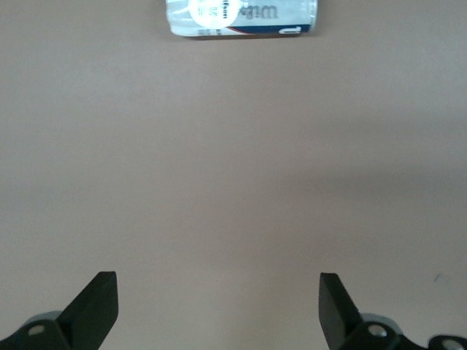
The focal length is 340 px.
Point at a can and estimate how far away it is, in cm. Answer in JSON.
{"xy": [246, 7], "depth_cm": 47.4}
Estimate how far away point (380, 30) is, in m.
0.539
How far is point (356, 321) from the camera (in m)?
0.114
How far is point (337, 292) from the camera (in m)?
0.129
